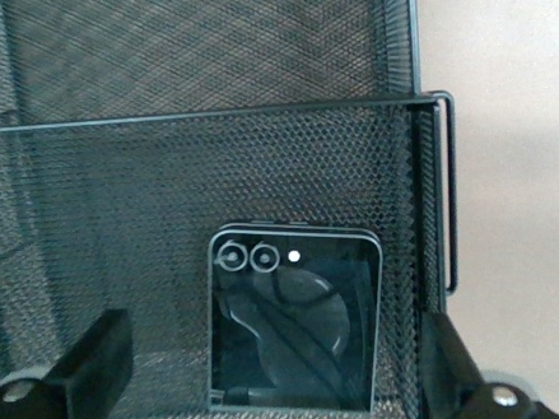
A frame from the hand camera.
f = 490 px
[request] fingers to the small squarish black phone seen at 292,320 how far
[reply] around 5 cm
